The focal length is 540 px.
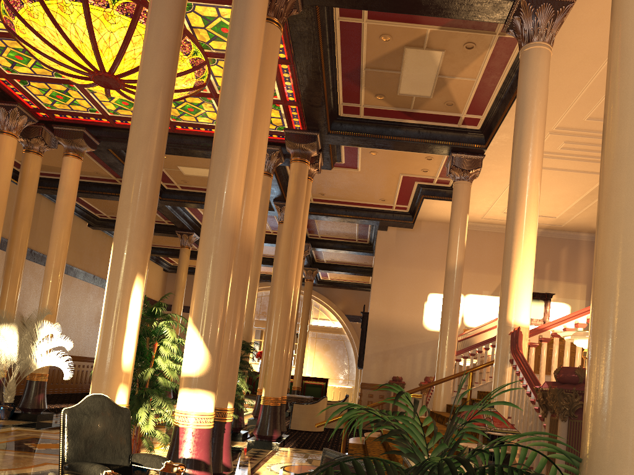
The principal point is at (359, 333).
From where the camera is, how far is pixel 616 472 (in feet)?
5.28

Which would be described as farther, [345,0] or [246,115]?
[345,0]

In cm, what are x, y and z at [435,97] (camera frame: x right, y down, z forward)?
(122, -397, 905)

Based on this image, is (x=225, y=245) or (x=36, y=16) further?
(x=36, y=16)

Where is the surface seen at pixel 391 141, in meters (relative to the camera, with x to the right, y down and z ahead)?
(0.56, -3.62, 10.17)

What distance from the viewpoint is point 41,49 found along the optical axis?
7.96m

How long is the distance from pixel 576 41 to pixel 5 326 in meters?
10.7

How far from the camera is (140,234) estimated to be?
513 cm

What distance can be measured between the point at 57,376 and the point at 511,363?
17.0 m

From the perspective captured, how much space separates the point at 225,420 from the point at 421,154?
25.4 ft

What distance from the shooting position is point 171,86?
5353 mm

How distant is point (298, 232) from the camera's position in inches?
396

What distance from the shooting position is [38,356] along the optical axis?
10.1 meters

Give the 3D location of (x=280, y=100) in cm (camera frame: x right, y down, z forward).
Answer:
(-146, -415, 958)

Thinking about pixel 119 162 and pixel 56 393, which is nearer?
pixel 119 162

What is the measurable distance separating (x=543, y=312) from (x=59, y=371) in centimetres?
1575

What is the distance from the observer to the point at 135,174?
5.13m

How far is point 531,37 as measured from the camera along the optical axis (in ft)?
20.4

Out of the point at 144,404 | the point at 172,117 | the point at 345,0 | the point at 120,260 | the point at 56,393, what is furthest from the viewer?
the point at 56,393

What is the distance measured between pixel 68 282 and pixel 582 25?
17.0 meters

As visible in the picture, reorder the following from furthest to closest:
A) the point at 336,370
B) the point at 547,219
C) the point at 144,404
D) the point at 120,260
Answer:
1. the point at 336,370
2. the point at 547,219
3. the point at 144,404
4. the point at 120,260

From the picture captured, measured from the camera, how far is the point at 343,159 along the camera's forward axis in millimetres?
11890

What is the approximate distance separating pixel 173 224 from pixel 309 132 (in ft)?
34.0
